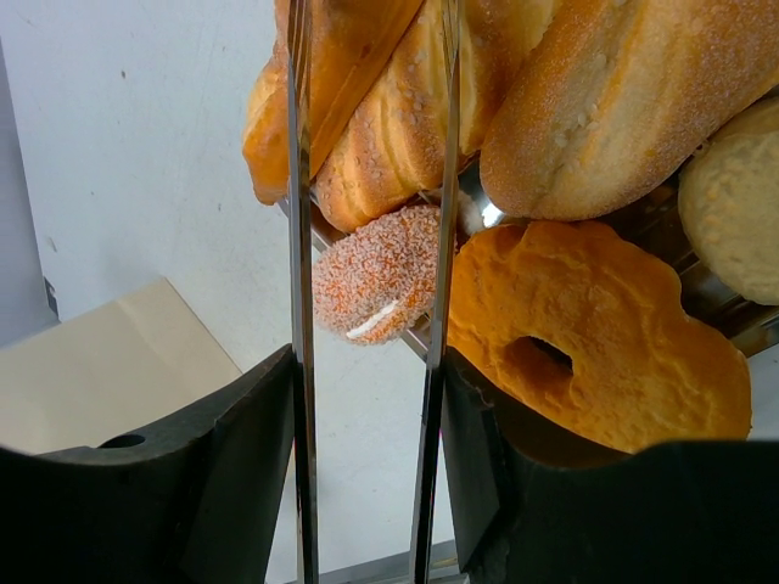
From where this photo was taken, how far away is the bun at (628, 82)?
13.8 centimeters
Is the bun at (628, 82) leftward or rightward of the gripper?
Right
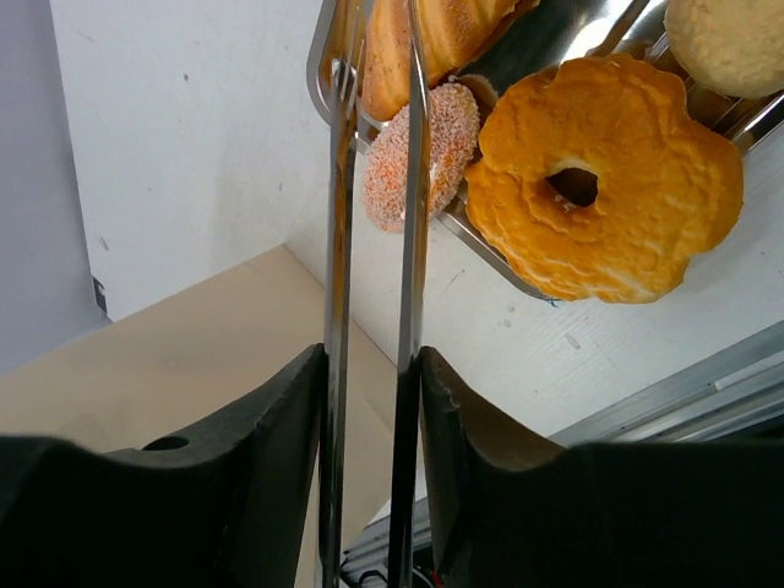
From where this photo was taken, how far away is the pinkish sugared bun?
28.9 centimeters
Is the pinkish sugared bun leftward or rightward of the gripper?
Right
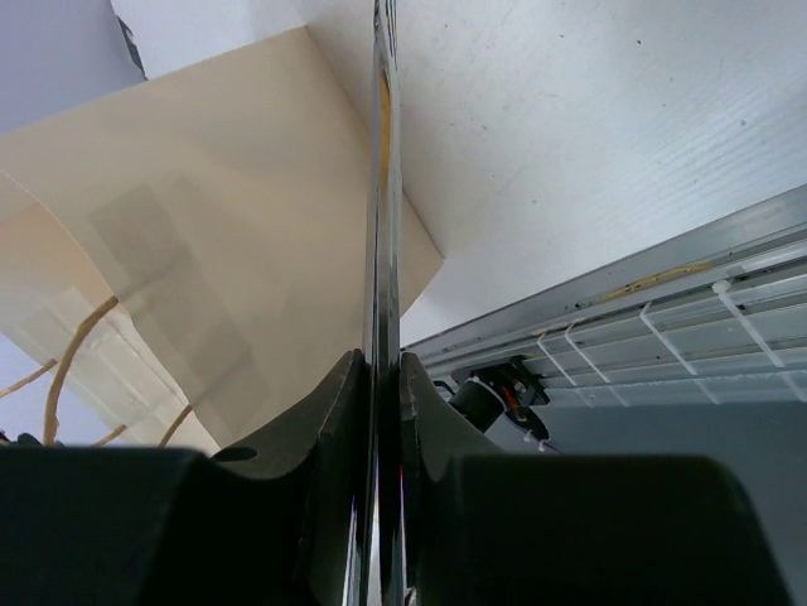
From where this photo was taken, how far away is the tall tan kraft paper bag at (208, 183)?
33.2 centimeters
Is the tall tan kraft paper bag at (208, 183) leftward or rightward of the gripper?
Left
